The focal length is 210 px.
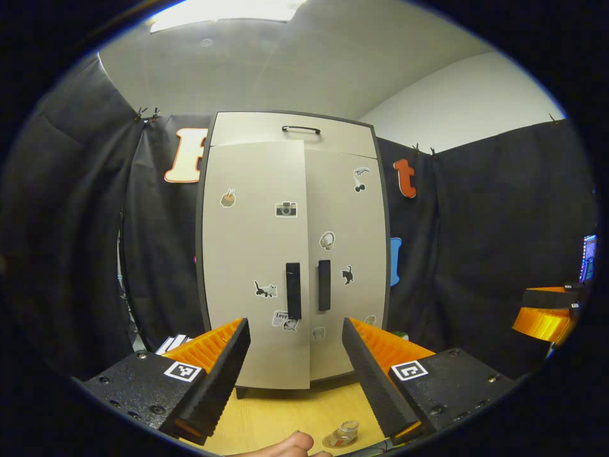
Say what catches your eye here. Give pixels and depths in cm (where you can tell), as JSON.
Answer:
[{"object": "thin black handle", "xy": [317, 131], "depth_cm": 53.5}, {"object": "cabinet", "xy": [292, 254], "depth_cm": 44.0}, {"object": "brownish round coaster", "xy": [327, 441]}]

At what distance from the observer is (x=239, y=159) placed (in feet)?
1.478

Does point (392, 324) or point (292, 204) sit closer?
point (292, 204)

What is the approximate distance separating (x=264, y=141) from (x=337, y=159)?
212 millimetres

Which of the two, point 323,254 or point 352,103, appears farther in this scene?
point 352,103

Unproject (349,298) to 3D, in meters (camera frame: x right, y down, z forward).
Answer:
(0.125, 0.215, 0.515)

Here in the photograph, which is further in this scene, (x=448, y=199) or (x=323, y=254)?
(x=448, y=199)

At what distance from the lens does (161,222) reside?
0.694 metres

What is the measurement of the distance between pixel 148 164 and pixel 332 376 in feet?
3.913

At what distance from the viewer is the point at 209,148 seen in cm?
46.1

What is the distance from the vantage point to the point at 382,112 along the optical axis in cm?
187.0

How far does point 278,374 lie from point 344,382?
0.349 metres

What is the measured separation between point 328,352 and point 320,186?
1.773 feet

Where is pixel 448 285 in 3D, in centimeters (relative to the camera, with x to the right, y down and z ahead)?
(80.8, 35.7, 88.5)

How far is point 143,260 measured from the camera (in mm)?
647

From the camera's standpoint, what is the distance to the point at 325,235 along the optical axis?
51.8 cm

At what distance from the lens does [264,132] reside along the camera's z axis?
0.504 metres

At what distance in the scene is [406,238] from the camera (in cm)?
101.9
